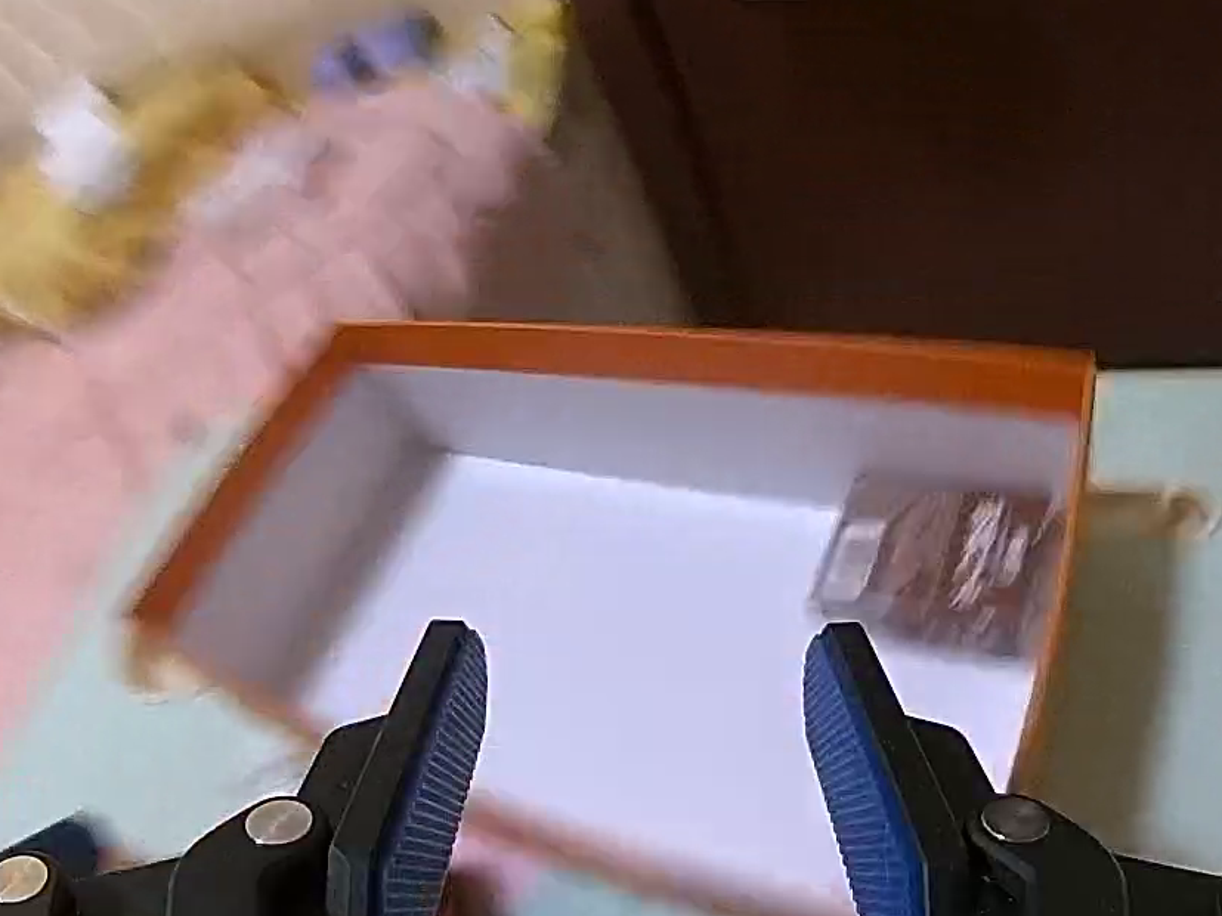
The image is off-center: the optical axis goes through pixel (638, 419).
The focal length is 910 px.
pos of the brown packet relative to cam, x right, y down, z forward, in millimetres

[78, 35, 210]

